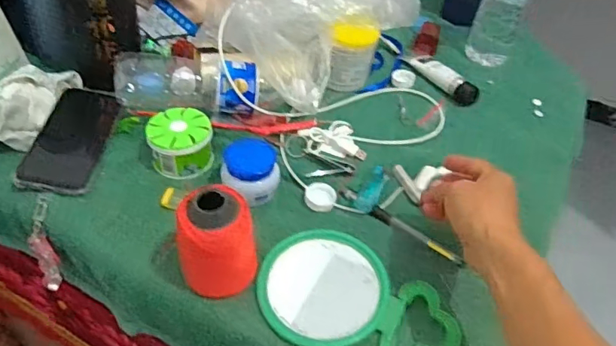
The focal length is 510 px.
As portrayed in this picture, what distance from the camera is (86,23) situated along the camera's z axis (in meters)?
0.595

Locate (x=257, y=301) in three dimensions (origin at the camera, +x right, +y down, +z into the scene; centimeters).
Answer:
(-4.4, 11.4, 45.2)

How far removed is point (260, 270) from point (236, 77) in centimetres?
24.5

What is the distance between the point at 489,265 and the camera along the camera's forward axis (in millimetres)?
374

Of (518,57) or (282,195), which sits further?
(518,57)

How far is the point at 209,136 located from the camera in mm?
551

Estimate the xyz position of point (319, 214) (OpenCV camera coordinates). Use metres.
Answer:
(0.012, 0.043, 0.532)

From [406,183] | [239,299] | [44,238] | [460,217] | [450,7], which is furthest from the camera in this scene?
[450,7]

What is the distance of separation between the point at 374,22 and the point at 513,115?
23.8 centimetres

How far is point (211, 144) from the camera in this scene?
569mm

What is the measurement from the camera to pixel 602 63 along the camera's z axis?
73.89 inches

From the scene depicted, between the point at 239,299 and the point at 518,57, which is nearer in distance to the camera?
the point at 239,299

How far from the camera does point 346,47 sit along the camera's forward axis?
64.6 cm

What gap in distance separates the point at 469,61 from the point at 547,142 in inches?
6.77

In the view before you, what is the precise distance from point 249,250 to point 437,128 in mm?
307

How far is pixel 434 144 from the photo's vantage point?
620mm

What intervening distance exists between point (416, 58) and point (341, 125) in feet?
0.631

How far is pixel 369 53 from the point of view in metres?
0.665

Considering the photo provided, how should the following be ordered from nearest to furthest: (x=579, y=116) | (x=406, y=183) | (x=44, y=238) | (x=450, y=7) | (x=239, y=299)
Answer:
(x=239, y=299) → (x=44, y=238) → (x=406, y=183) → (x=579, y=116) → (x=450, y=7)

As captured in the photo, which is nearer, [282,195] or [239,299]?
[239,299]

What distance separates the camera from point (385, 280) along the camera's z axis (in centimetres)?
47.3

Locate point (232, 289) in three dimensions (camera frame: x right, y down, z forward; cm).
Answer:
(-6.6, 10.3, 45.0)

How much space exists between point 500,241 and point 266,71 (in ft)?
1.130
